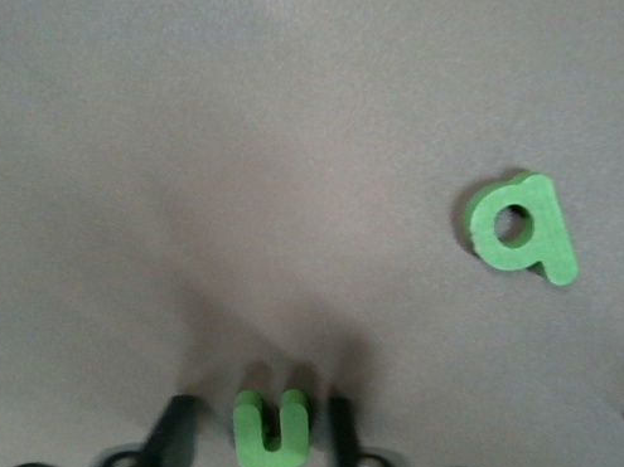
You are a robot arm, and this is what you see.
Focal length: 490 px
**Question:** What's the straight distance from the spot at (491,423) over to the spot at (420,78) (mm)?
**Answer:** approx 105 mm

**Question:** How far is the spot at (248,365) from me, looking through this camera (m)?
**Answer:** 0.147 m, roughly.

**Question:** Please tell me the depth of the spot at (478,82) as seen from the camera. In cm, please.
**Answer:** The spot at (478,82) sits about 13.1 cm away.

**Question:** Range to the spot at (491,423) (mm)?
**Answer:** I'd say 151 mm.

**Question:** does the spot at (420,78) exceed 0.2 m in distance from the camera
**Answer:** No

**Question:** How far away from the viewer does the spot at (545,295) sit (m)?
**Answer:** I'd estimate 0.143 m.

